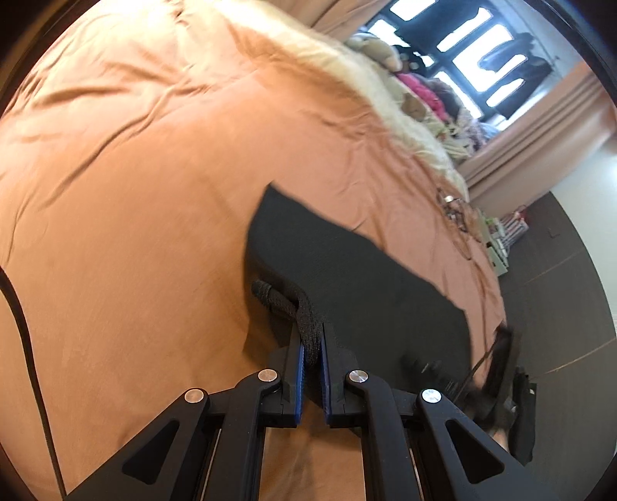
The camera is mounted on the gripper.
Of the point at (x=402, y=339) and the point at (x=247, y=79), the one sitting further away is the point at (x=247, y=79).
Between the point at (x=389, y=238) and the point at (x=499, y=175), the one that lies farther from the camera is the point at (x=499, y=175).
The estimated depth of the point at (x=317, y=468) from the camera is 16.5 centimeters.
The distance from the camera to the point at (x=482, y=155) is 109.1 centimeters.
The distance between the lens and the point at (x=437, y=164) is 80.6 centimeters.
